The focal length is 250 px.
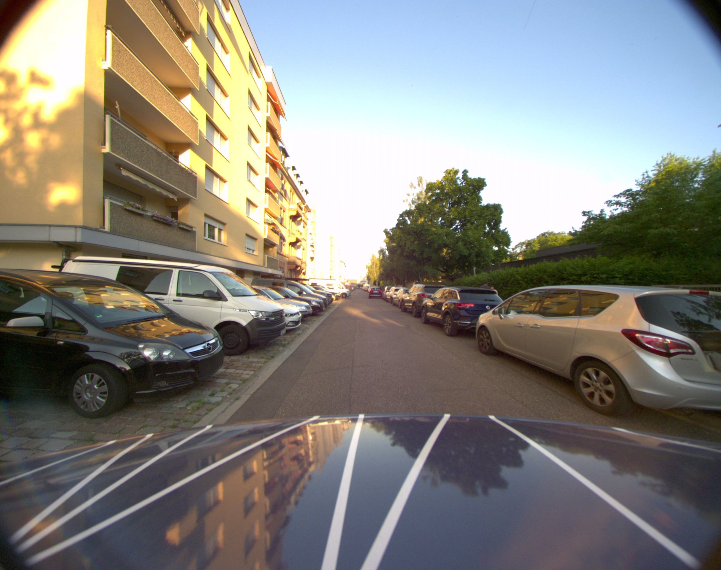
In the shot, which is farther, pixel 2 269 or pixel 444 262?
pixel 444 262

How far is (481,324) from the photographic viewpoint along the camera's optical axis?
6.10 m

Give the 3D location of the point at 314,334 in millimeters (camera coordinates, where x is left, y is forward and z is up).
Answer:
(1715, 9177, -1682)

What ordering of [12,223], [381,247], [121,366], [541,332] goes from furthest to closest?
[381,247] > [12,223] > [541,332] > [121,366]

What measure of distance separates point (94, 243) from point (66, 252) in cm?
91

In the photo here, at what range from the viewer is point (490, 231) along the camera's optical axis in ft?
74.7

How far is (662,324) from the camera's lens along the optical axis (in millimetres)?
2764

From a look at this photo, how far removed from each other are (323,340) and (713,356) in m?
7.31

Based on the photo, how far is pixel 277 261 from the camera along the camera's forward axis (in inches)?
1001

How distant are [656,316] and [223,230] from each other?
1858 centimetres

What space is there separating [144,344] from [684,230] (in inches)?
651

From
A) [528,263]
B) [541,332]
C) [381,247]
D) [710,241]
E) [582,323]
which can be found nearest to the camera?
[582,323]

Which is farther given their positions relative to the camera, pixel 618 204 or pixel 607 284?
pixel 618 204

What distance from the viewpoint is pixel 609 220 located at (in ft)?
38.3

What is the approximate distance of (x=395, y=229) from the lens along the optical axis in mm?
27145

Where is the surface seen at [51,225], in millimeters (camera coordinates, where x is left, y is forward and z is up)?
(9508, 7753, 1900)

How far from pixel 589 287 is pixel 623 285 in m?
0.84

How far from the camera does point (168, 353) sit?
11.1 ft

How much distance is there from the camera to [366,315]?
14.4 metres

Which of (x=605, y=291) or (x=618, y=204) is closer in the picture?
(x=605, y=291)

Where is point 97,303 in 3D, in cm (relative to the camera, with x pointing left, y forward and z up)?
(382, 366, -23)

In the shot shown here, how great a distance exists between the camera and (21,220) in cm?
774

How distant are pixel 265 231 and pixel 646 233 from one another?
23.7 meters
